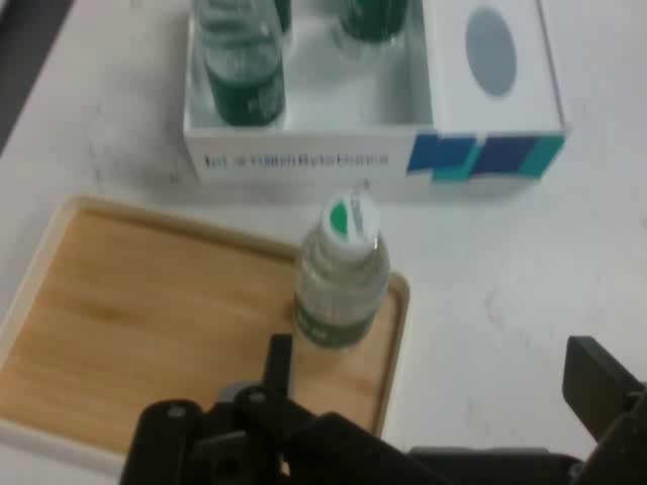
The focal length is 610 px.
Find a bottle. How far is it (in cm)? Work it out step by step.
Position in the image: (343, 278)
Edges: (299, 266), (389, 274)
Span in the image = sqrt((389 - 299)^2 + (274 - 266)^2) = 90 px
Physical span ≈ 5.7 cm
Distance = focal length * physical span / span in the image = 610 * 5.7 / 90 = 38.6 cm
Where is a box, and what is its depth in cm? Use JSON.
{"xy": [485, 101], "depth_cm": 47.0}
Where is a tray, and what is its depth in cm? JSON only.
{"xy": [132, 314], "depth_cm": 47.1}
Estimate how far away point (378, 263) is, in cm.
36.7
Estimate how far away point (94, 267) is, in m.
0.48
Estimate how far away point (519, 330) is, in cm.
47.3
